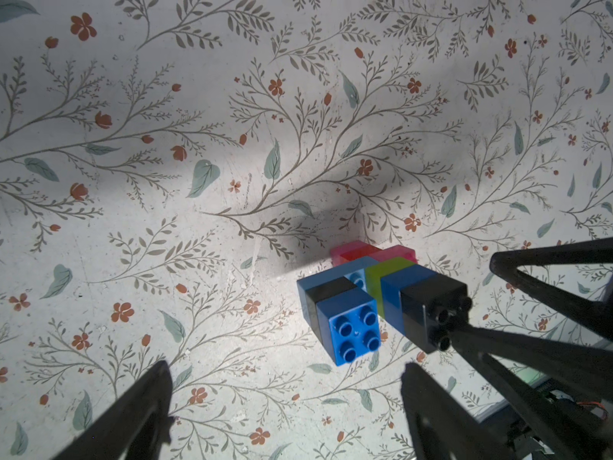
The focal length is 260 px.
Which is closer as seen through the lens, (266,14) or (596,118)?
(266,14)

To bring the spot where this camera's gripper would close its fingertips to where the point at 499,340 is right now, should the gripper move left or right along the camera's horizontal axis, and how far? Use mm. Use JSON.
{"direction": "right", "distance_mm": 97}

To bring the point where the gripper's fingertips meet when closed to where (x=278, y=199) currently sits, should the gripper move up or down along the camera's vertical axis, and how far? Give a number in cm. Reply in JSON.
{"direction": "up", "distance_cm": 7.6}

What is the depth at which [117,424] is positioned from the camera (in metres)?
0.062

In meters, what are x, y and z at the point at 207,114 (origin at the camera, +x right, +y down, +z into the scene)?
(-0.082, -0.088, 0.207)

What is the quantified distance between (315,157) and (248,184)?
0.216 ft

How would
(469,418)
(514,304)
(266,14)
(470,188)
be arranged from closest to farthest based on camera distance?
(469,418) → (266,14) → (470,188) → (514,304)

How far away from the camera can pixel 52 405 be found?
0.631ft

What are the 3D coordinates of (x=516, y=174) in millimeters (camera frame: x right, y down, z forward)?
(242, -60, 311)

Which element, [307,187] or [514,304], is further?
[514,304]

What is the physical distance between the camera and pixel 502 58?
0.946 feet

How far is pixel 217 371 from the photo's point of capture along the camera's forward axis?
229 millimetres

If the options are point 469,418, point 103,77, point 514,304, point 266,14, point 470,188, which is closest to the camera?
point 469,418

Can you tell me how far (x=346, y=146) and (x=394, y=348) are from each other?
0.206 metres

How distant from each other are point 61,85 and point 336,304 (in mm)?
240

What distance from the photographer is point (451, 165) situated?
283mm

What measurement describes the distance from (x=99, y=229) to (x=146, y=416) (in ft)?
0.565

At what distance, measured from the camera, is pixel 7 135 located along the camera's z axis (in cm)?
16.9

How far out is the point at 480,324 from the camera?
1.042ft

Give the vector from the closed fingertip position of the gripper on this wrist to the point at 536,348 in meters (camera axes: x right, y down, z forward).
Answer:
(0.105, -0.002, 0.022)

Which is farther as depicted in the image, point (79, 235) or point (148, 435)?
point (79, 235)

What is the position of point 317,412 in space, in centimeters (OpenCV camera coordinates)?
(1.1, 17.5, 26.4)

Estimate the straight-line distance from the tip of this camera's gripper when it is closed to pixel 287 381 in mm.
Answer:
179

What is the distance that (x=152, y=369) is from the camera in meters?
0.081

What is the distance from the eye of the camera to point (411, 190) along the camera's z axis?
0.889 ft

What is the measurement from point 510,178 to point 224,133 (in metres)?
0.319
